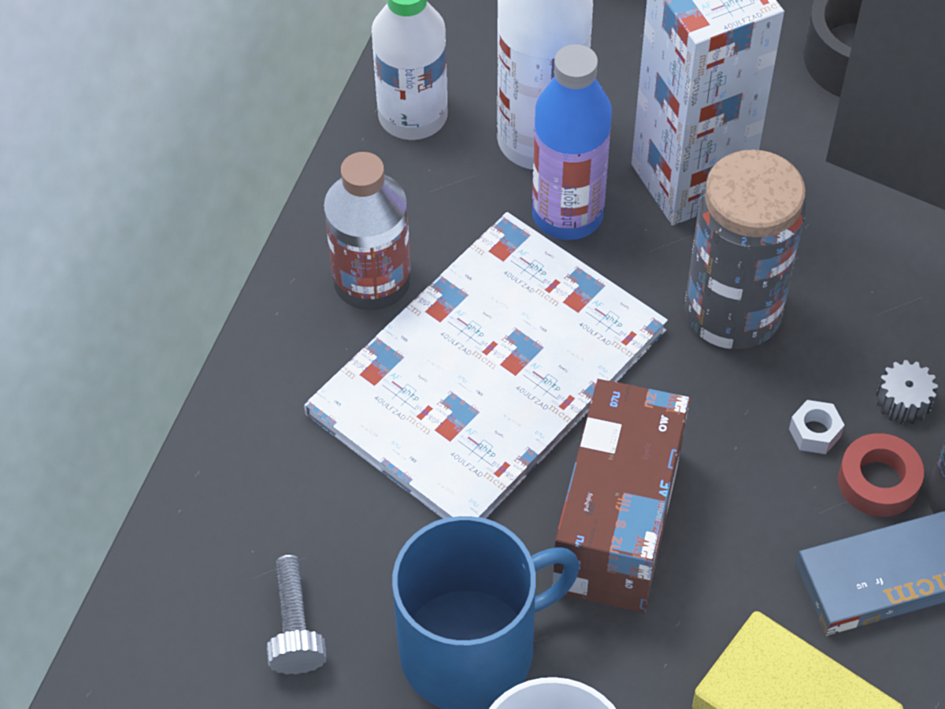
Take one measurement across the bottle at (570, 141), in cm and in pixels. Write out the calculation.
Actual size ≈ 5.4 cm
Edges: (534, 140), (608, 143)
Apparent size = √((608 − 534)² + (143 − 140)²) = 74 px
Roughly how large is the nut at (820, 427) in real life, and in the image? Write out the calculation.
Actual size ≈ 3.6 cm
Edges: (791, 423), (842, 431)
Apparent size = √((842 − 791)² + (431 − 423)²) = 52 px
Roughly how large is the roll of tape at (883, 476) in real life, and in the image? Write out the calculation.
Actual size ≈ 5.6 cm
Edges: (841, 462), (919, 488)
Apparent size = √((919 − 841)² + (488 − 462)²) = 82 px
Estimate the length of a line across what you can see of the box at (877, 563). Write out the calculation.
Actual size ≈ 6.0 cm
Edges: (868, 531), (892, 616)
Apparent size = √((892 − 868)² + (616 − 531)²) = 88 px
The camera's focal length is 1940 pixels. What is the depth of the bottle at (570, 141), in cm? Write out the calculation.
Distance = focal length × actual size / apparent size = 1940 × 5.4 / 74 = 141.6 cm
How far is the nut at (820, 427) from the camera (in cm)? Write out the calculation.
Distance = focal length × actual size / apparent size = 1940 × 3.6 / 52 = 134.3 cm
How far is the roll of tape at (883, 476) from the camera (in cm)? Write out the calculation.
Distance = focal length × actual size / apparent size = 1940 × 5.6 / 82 = 132.5 cm
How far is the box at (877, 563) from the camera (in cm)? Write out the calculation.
Distance = focal length × actual size / apparent size = 1940 × 6.0 / 88 = 132.3 cm
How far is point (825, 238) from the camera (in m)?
1.490
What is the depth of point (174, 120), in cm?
172.0
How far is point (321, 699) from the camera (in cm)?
128.8
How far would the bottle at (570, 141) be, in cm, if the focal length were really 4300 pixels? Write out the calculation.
Distance = focal length × actual size / apparent size = 4300 × 5.4 / 74 = 313.8 cm
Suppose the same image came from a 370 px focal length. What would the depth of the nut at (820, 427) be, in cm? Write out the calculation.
Distance = focal length × actual size / apparent size = 370 × 3.6 / 52 = 25.6 cm
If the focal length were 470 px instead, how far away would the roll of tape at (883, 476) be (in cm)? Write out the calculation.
Distance = focal length × actual size / apparent size = 470 × 5.6 / 82 = 32.1 cm
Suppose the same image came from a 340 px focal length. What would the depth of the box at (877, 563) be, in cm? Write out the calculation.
Distance = focal length × actual size / apparent size = 340 × 6.0 / 88 = 23.2 cm
